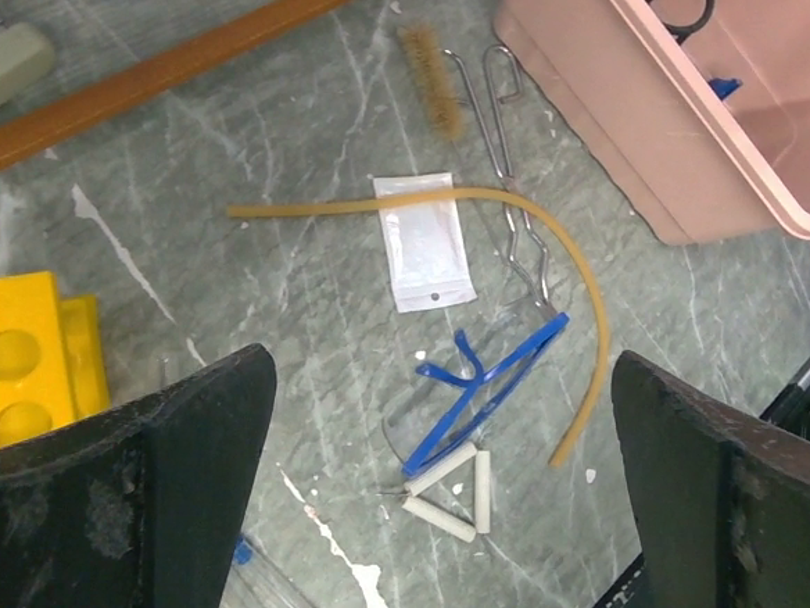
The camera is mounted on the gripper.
If you read the photo like a line of English text, does the pink bin at [759, 161] come before or after the middle? after
If the gripper is at the image centre, which way, left or right, must it move in the image to get away from the pink bin at [759, 161]? left
